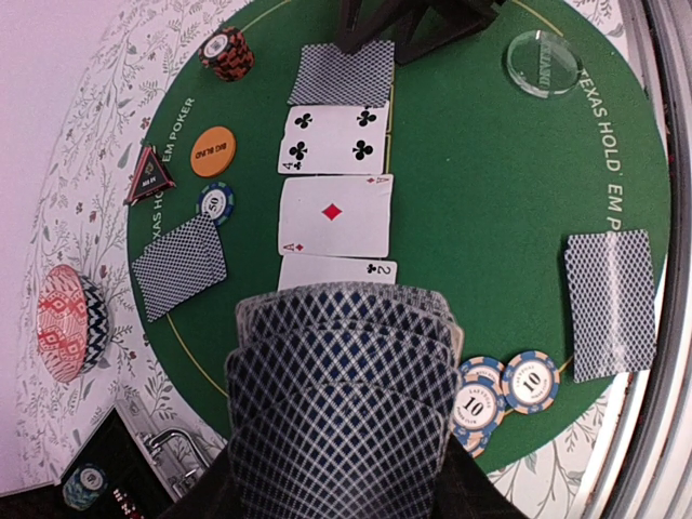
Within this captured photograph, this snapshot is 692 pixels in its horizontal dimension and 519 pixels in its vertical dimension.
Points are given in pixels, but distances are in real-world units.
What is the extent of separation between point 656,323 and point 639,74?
0.194m

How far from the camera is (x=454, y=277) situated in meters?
0.232

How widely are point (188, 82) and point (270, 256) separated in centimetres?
22.3

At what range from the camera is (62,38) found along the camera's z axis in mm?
384

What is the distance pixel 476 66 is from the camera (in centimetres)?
24.6

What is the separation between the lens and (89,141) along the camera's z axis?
395 millimetres

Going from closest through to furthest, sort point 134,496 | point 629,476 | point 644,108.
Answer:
point 629,476, point 644,108, point 134,496

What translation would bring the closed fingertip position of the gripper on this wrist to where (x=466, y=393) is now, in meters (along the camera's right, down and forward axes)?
(0.075, 0.033, 0.111)

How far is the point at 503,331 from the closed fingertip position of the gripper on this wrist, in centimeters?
16.0

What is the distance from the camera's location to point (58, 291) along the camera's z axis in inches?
12.46

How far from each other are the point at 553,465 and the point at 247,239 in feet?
0.924

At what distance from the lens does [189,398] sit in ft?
0.929

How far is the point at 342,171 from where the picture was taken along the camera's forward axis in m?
0.265

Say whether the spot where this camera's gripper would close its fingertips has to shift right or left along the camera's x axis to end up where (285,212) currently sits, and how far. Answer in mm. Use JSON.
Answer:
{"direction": "left", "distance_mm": 43}

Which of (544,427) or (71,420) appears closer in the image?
(544,427)

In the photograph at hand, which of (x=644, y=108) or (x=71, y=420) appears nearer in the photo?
(x=644, y=108)

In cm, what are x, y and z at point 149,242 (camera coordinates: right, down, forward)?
(-18.6, -1.1, 32.0)

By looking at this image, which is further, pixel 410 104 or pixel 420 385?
pixel 410 104

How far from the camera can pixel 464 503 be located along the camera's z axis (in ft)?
0.187

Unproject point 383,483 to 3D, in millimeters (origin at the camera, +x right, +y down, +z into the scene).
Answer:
(8, 48, 67)

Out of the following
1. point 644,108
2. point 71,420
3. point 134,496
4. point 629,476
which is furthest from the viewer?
point 71,420

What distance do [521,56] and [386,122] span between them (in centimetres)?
12.2

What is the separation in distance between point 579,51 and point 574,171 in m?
0.108

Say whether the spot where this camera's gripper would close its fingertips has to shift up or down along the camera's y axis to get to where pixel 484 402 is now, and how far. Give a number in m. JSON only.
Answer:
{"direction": "down", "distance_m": 0.038}

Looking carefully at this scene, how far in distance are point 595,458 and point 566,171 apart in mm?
199

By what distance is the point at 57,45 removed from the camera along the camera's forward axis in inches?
15.02

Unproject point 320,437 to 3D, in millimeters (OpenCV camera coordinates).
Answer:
(-4, 36, 66)
